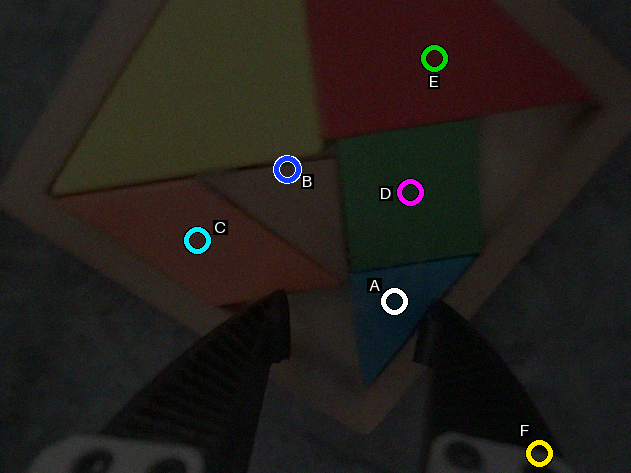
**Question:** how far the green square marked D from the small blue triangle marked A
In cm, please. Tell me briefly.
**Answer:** approx 3.2 cm

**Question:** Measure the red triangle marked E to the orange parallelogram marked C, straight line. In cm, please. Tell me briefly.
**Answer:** Looks like 8.2 cm.

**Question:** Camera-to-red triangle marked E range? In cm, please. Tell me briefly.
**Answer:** I'd estimate 11.7 cm.

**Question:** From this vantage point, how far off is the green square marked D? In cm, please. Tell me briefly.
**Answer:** Maybe 12.5 cm.

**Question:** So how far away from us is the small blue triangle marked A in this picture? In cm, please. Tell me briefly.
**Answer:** It's 13.2 cm away.

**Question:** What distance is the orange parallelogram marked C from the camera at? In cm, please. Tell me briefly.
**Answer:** Roughly 13.1 cm.

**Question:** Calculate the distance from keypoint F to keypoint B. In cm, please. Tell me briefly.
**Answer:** Roughly 8.8 cm.

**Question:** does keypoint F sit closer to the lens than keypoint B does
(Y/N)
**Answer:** Y

